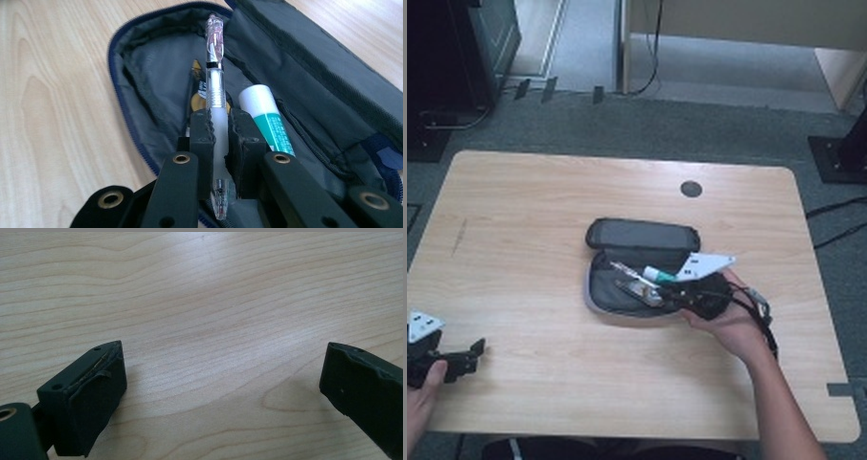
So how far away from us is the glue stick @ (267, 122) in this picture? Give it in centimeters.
approx. 14.2 centimeters

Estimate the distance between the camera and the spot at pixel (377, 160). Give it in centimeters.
approx. 12.6 centimeters

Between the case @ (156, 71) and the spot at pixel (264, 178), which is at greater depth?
the case @ (156, 71)

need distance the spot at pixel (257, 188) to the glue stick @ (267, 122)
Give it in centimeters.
approx. 7.5 centimeters

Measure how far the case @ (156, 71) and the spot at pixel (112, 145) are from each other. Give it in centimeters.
approx. 7.1 centimeters

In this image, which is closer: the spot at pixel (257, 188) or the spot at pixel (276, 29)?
the spot at pixel (257, 188)

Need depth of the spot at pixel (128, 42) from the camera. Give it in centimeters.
approx. 17.7 centimeters

